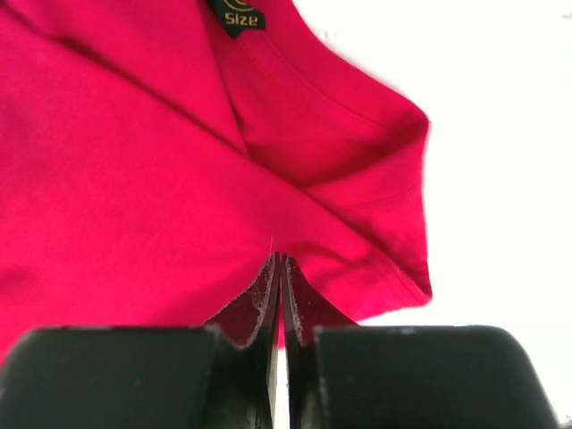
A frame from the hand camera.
If this photo were flipped left to right, which half would the part of the red cloth near <175, 151> appear in, right or left? right
Compared with the spot now at the image centre, does the red cloth near <175, 151> slip out of the picture earlier or later when the camera turns left? later
